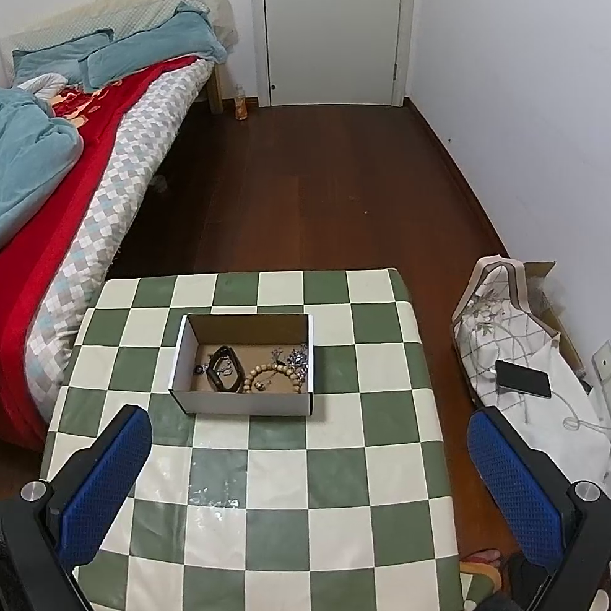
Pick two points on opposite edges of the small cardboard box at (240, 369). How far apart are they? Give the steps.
Actual size ≈ 14.1 cm
Opposite edges: (240, 414), (242, 314)
Size in pixels = sqrt((242 - 240)^2 + (414 - 314)^2) = 100 px
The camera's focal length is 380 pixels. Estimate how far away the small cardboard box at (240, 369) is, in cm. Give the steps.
Depth = focal length * actual size / size in pixels = 380 * 14.1 / 100 = 53.6 cm
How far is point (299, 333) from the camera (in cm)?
56.2
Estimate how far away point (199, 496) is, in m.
0.431
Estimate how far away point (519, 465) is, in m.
0.081
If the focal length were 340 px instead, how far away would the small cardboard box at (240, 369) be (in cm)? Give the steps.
Depth = focal length * actual size / size in pixels = 340 * 14.1 / 100 = 47.9 cm
